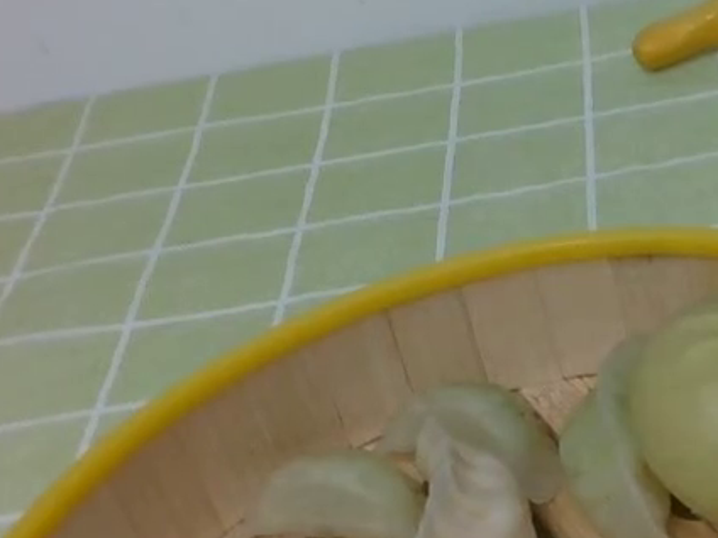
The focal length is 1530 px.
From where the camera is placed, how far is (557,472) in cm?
34.8

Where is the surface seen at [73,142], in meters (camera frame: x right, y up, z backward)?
(-0.099, 0.044, -0.571)

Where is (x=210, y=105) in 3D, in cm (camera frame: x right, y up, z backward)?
(-5.2, 5.8, -56.9)

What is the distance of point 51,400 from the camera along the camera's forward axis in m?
0.441

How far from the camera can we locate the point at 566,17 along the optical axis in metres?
0.552

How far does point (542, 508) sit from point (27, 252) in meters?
0.230

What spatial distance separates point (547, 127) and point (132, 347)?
0.146 metres

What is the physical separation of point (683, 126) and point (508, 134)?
2.27 inches

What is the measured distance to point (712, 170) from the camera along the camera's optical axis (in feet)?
1.456

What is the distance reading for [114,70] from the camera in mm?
591

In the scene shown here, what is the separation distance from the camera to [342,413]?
1.257ft

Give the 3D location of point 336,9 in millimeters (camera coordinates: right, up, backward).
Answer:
(-8, 94, -570)

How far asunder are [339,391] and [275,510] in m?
0.032

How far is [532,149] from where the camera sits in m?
0.482

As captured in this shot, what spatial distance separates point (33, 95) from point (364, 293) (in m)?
0.261

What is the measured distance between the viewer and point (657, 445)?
313mm

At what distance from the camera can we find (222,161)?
0.530 m
